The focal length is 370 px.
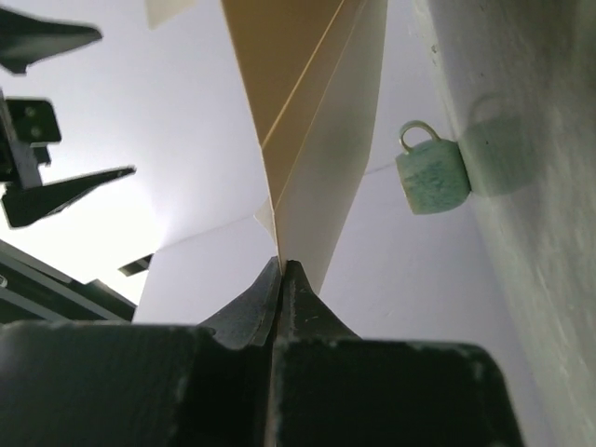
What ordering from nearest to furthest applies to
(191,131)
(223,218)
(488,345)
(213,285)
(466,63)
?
(466,63) < (488,345) < (191,131) < (213,285) < (223,218)

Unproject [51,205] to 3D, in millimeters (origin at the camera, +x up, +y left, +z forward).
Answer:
(13, 155, 229)

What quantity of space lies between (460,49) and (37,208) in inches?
10.54

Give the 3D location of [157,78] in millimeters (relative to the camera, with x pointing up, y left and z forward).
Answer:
(287, 270, 705)

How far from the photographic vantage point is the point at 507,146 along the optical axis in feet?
0.54

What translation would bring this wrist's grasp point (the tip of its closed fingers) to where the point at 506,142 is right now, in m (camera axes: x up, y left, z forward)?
(0.055, -0.100, 0.014)

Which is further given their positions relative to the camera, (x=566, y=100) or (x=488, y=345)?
(x=488, y=345)

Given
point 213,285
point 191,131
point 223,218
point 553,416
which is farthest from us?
point 223,218

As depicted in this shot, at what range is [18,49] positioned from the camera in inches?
9.06

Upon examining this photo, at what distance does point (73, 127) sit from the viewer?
77.0cm

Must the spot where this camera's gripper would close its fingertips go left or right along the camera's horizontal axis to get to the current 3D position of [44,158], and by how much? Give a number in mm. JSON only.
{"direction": "left", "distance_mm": 237}

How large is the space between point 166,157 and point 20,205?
0.65 m

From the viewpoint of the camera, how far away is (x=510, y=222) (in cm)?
22.7

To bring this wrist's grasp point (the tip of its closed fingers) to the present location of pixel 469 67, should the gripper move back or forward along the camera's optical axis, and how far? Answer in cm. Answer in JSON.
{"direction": "forward", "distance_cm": 3.8}

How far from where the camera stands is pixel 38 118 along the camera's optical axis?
1.093ft

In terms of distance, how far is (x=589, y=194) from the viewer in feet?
0.29

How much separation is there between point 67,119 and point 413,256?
752mm

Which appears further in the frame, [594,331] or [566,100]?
[594,331]

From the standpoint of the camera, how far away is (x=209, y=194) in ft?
3.04

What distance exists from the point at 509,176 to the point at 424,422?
18.2 cm

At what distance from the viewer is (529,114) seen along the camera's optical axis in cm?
11.4

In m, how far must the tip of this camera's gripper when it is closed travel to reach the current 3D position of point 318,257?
0.04

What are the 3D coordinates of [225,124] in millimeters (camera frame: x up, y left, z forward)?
(218, 152, 783)

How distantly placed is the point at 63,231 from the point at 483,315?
3.426ft

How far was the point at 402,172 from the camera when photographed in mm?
519

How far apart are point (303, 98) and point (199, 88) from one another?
0.66 metres

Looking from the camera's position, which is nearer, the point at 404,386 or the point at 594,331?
the point at 404,386
